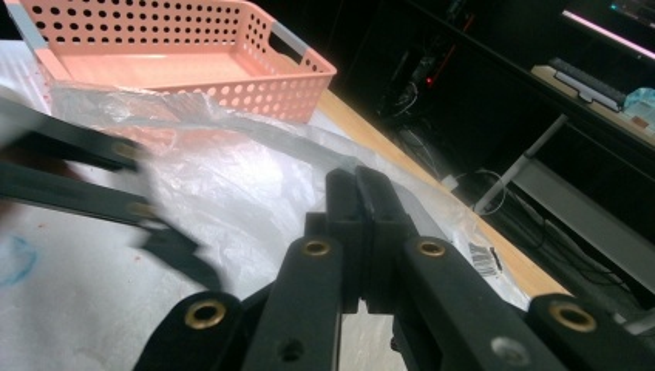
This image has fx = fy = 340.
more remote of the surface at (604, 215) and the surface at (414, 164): The surface at (604, 215)
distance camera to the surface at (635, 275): 1.36 meters
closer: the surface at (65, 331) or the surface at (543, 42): The surface at (65, 331)
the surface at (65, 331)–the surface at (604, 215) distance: 1.77 meters
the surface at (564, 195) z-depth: 1.46 meters
